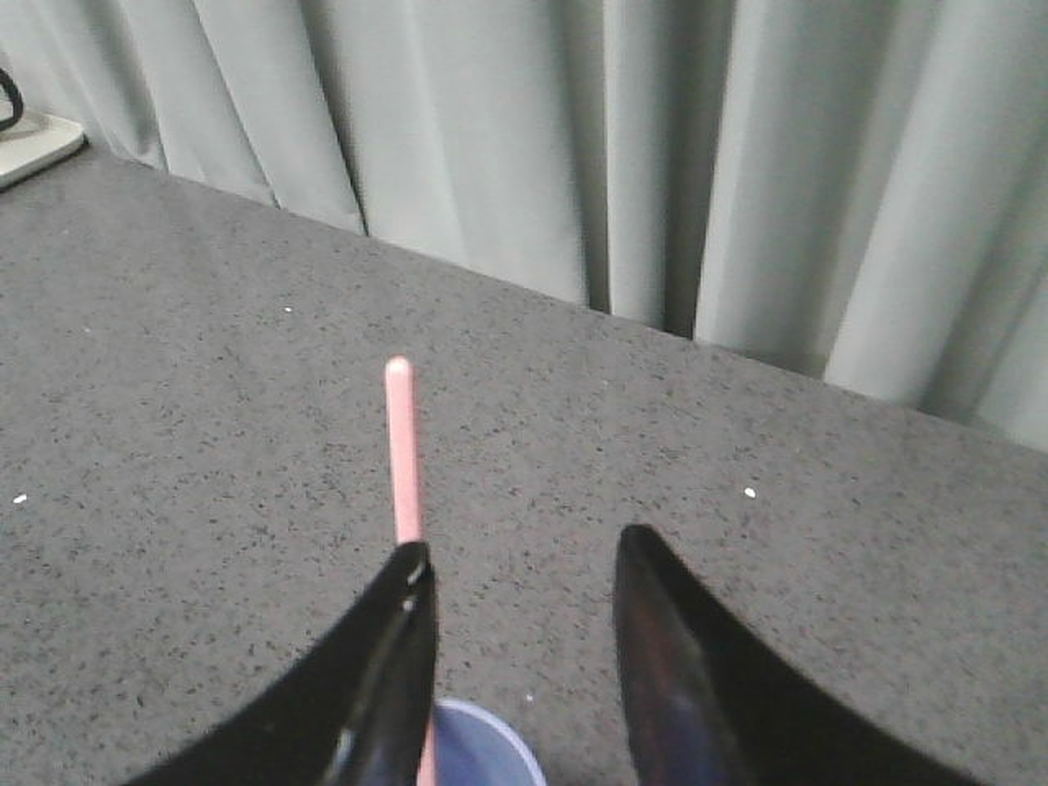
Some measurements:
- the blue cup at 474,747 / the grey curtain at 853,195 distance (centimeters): 35.0
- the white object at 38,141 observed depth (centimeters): 77.0
